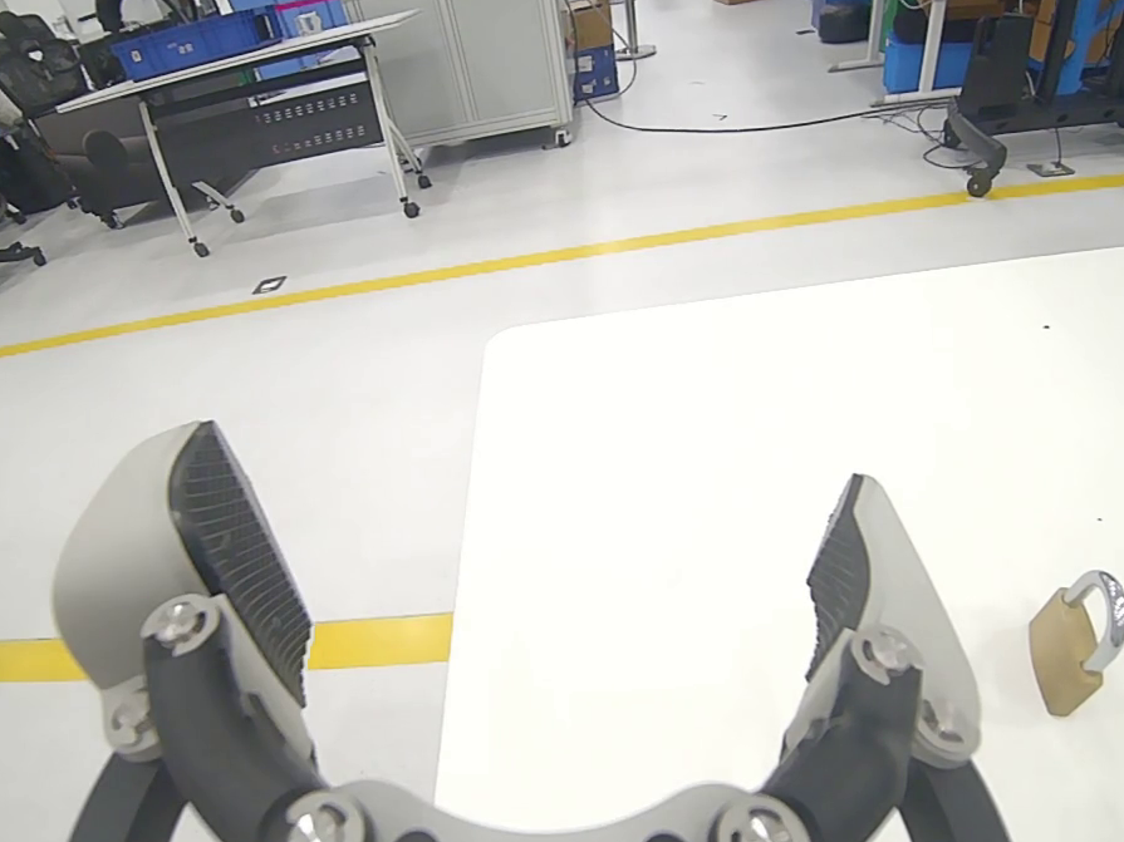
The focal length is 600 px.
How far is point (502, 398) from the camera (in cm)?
45.2
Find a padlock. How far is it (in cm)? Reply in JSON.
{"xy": [1073, 643], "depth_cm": 23.5}
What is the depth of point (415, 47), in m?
2.847
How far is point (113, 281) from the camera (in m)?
2.838
